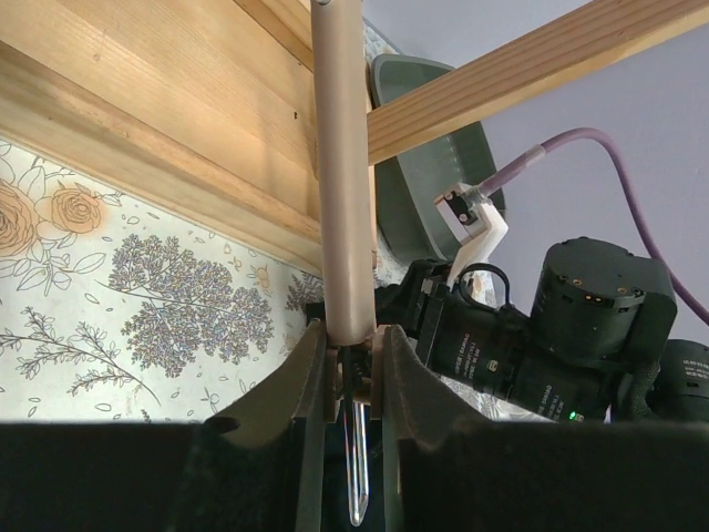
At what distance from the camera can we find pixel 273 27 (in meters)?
0.443

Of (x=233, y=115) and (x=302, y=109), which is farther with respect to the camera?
(x=302, y=109)

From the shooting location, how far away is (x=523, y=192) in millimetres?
877

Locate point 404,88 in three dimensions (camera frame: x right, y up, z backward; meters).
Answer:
(0.068, 0.239, -0.639)

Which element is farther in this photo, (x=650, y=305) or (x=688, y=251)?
(x=688, y=251)

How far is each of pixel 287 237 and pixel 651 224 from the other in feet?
2.183

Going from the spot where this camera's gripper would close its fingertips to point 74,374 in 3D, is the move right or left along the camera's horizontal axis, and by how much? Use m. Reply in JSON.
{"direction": "left", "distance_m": 0.145}

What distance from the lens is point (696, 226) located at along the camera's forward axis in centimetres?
71.8

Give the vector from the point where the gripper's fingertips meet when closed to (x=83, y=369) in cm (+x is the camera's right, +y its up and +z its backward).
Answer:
(-14.3, -3.4, -10.2)

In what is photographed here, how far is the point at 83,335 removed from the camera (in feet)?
0.838

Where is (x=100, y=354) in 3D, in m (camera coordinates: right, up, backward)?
(-0.138, -0.048, -0.260)

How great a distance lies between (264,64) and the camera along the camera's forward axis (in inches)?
16.94

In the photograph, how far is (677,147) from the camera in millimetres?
742

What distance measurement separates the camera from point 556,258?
0.262m

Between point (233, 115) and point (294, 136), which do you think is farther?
point (294, 136)

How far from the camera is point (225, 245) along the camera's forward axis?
35.1cm

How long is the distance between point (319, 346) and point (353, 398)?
2.0 centimetres

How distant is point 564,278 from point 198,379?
22.8cm

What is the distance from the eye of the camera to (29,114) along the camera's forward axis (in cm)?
23.1

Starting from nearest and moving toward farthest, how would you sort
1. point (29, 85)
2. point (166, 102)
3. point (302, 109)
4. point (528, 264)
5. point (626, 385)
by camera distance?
point (29, 85)
point (626, 385)
point (166, 102)
point (302, 109)
point (528, 264)

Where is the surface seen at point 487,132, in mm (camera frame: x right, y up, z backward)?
(263, 262, -931)

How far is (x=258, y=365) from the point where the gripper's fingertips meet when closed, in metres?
0.218

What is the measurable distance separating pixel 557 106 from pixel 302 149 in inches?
24.06

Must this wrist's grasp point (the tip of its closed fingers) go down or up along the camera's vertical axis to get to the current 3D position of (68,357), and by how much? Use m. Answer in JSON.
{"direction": "down", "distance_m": 0.026}

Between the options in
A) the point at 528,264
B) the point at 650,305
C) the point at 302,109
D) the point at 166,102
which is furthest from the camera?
the point at 528,264

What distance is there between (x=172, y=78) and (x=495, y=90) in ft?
0.780

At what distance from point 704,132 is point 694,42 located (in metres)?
0.148
